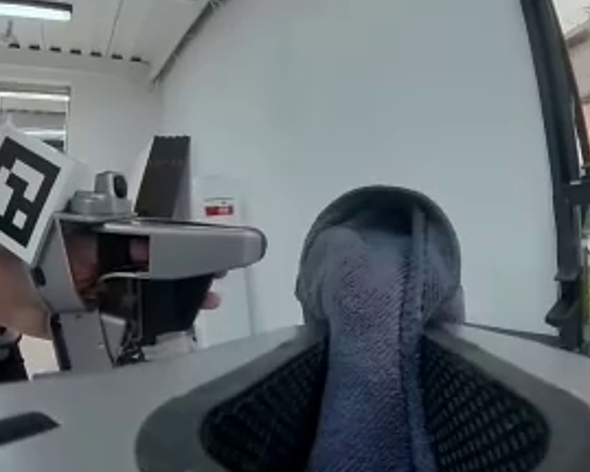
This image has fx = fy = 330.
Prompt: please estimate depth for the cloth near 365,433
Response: 4.1 inches.

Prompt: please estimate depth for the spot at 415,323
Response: 4.2 inches.

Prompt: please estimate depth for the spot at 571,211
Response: 32.9 inches.

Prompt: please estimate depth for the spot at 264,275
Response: 76.2 inches.

